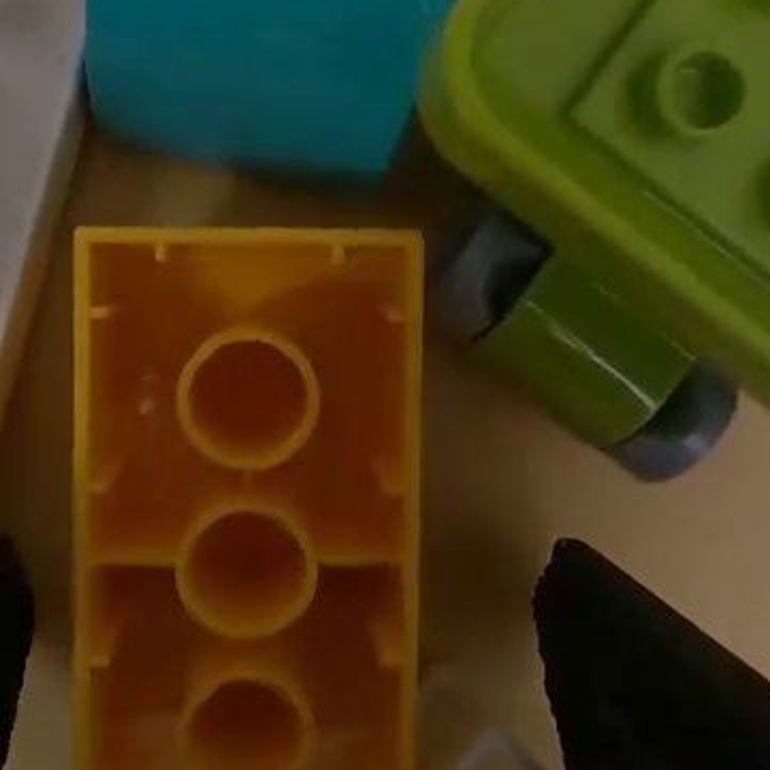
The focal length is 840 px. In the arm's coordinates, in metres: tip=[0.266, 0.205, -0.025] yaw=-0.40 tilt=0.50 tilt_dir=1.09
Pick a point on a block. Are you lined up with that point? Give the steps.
Block: at (248, 361)
Spot straight below the gripper: (278, 587)
Offset right in the picture ≈ -0.004 m
Offset up in the picture ≈ 0.027 m
Picture right, in the arm's axes = (cos(yaw), sin(yaw)) = (cos(-0.40), sin(-0.40)) = (0.921, -0.389)
Picture up, in the arm's axes = (-sin(yaw), cos(yaw)) = (0.389, 0.921)
Move = offset right × picture right + offset up × picture up = -0.004 × (0.921, -0.389) + 0.027 × (0.389, 0.921) = (0.007, 0.026) m
Goal = tip + move = (0.266, 0.205) + (0.007, 0.026) = (0.273, 0.231) m
Length of the move = √(0.007² + 0.026²) = 0.027 m
Lined up (within 0.02 m)? 0.027 ≥ 0.02, so no
